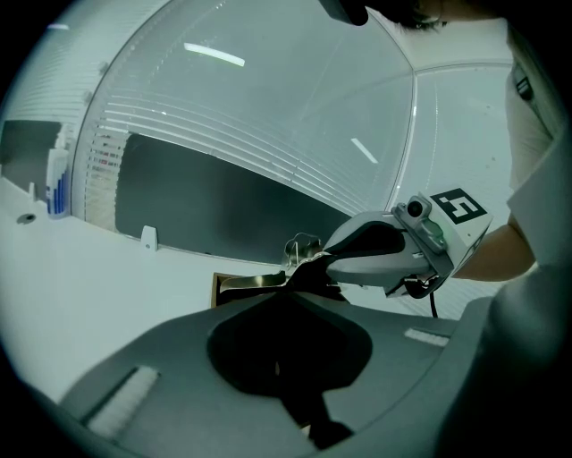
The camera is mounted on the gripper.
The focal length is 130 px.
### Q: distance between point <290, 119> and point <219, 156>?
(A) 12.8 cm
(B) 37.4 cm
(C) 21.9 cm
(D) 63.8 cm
(C)

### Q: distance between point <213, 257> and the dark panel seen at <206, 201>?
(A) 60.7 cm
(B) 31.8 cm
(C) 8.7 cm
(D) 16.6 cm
(D)

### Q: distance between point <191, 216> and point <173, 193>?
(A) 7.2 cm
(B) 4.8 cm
(A)

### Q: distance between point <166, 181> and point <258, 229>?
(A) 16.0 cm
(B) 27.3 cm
(B)

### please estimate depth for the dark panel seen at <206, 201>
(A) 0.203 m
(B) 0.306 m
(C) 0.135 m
(B)

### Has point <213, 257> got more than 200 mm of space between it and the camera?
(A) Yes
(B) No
(A)

